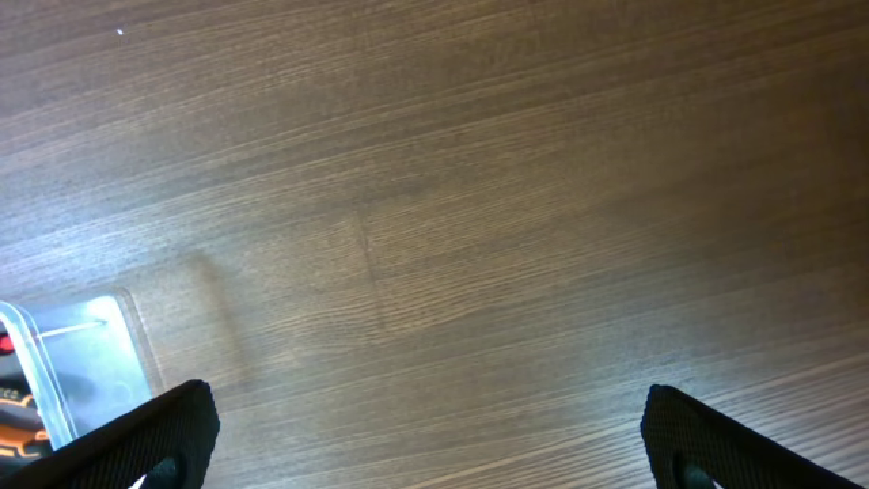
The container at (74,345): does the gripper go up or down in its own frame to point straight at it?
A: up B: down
B
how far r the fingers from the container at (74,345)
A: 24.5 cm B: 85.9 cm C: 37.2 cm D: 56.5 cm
C
